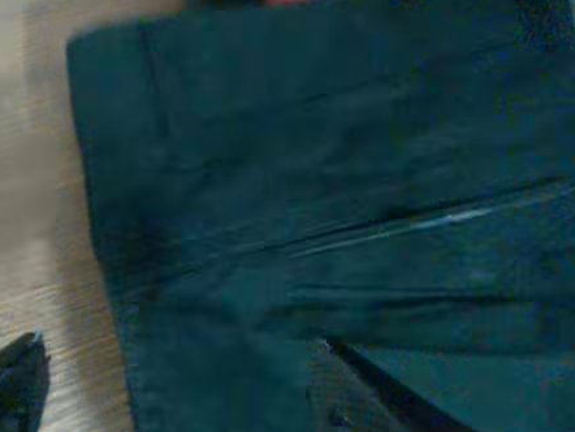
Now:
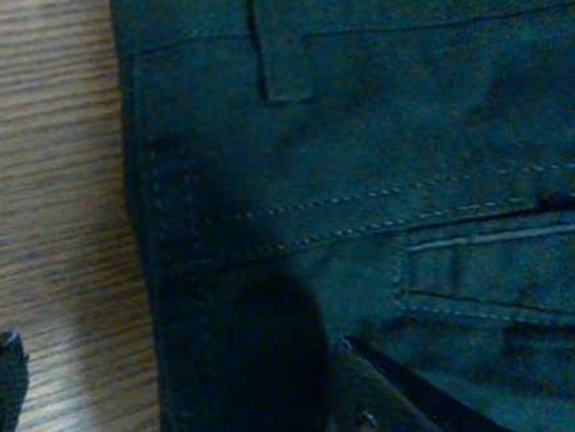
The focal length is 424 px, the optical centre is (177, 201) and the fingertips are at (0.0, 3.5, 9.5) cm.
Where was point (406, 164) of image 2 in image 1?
[281, 199]
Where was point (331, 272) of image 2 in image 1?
[236, 276]
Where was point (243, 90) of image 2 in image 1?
[160, 165]
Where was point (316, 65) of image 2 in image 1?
[209, 141]
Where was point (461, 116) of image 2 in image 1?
[317, 162]
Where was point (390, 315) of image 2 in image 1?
[284, 303]
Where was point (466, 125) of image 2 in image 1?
[322, 168]
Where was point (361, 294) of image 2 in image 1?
[261, 290]
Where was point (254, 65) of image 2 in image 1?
[165, 149]
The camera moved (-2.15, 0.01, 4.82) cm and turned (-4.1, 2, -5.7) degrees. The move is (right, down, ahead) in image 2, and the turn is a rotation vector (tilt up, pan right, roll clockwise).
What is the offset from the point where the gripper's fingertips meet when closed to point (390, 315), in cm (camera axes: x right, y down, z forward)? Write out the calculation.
Same point in image 1: (284, 303)
Lens distortion: small
Corrected for the turn = (284, 303) rotated by (4.1, -2, 5.7) degrees = (258, 280)
Disparity in x = 258 − 390 = -132 px
Pixels from centre = 258 − 177 = 81 px
Depth = (focal length × move right − pixels from centre × move ahead) / disparity = (424 × (-2.15) − 81 × 4.82) / (-132) = (-911.6 − 390.42) / (-132) = -1302.02 / (-132) = 9.9 cm
Right of the camera = (x − centre x) × depth / focal length = (390 − 177) × 9.9 / 424 = 5.0 cm
Down from the camera = (y − centre y) × depth / focal length = (315 − 201) × 9.9 / 424 = 2.7 cm
From the fingertips = (right, down, depth) − fingertips = (5.0, 2.7, 9.9) − (0.0, 3.5, 9.5) = (5.0, -0.8, 0.4) cm
Is that point where the fingertips would close? no
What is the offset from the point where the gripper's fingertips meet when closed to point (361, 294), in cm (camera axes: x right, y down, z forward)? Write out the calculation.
Same point in image 1: (261, 290)
Lens distortion: small
Corrected for the turn = (261, 290) rotated by (4.1, -2, 5.7) degrees = (237, 265)
Disparity in x = 237 − 361 = -124 px
Pixels from centre = 237 − 177 = 60 px
Depth = (focal length × move right − pixels from centre × move ahead) / disparity = (424 × (-2.15) − 60 × 4.82) / (-124) = (-911.6 − 289.2) / (-124) = -1200.8 / (-124) = 9.7 cm
Right of the camera = (x − centre x) × depth / focal length = (361 − 177) × 9.7 / 424 = 4.2 cm
Down from the camera = (y − centre y) × depth / focal length = (294 − 201) × 9.7 / 424 = 2.1 cm
From the fingertips = (right, down, depth) − fingertips = (4.2, 2.1, 9.7) − (0.0, 3.5, 9.5) = (4.2, -1.4, 0.2) cm
Is that point where the fingertips would close? maybe
